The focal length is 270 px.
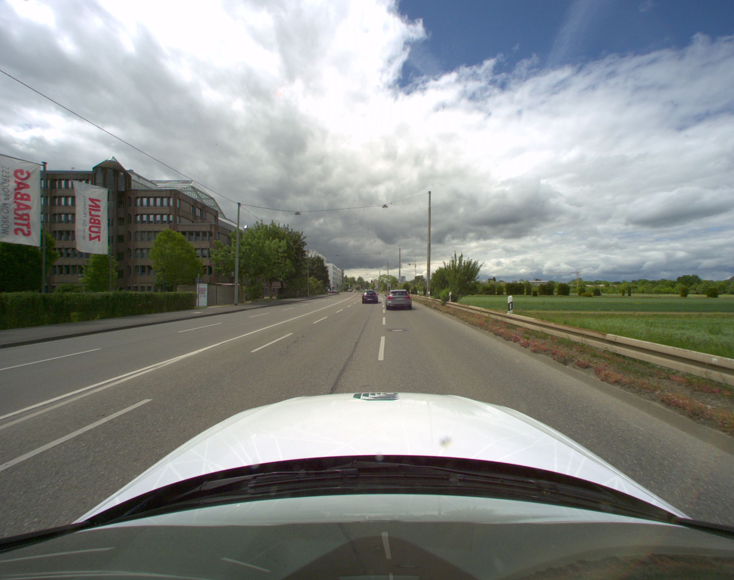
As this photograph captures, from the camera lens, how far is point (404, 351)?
6.70 m

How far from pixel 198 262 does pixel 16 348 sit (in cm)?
2224

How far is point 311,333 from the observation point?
957 cm

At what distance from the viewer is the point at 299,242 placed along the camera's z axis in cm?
5477

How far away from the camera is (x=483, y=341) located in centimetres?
756

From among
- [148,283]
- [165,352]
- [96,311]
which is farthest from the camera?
[148,283]

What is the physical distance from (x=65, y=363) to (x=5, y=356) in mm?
2731

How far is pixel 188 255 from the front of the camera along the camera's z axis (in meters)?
27.1

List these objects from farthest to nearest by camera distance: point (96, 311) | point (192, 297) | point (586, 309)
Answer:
point (586, 309)
point (192, 297)
point (96, 311)

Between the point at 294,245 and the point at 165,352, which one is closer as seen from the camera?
the point at 165,352

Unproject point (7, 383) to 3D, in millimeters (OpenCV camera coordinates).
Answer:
(-6210, 1602, 4675)

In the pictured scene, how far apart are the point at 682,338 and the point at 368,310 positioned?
1530 centimetres

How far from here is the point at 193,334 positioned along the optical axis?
10.2 meters

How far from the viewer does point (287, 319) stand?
1439 cm

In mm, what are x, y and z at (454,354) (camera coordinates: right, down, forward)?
(1849, 1467, 6132)

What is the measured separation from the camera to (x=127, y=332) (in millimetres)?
11112

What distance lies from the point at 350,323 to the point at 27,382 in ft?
29.7

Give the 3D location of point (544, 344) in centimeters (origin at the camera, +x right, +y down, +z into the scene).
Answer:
(371, 119, 592)

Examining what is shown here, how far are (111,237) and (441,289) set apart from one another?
21.8m

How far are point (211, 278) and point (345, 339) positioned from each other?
1898 inches

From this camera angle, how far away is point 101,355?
270 inches

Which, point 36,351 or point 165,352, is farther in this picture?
point 36,351

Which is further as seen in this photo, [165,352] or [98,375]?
[165,352]
